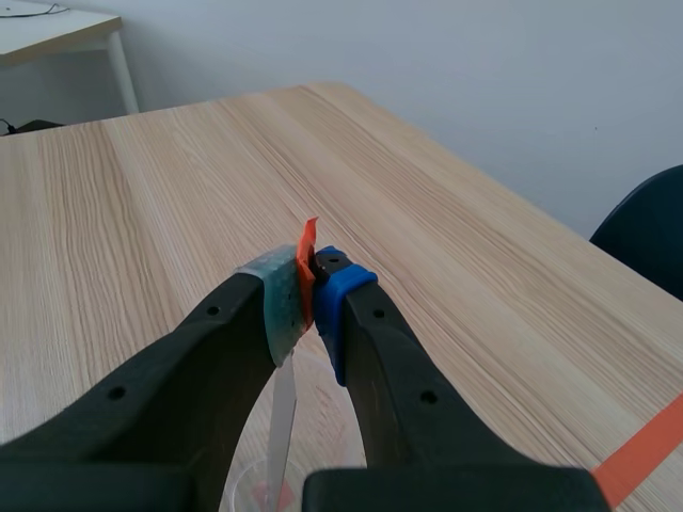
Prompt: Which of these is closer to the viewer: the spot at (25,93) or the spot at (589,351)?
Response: That's the spot at (589,351).

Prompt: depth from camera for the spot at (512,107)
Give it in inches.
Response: Around 34.9 inches.

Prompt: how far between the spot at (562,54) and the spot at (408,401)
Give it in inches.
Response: Best guess: 36.8 inches.

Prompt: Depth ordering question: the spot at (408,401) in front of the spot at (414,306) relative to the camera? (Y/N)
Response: Y

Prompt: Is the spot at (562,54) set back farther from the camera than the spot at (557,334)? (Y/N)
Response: Y

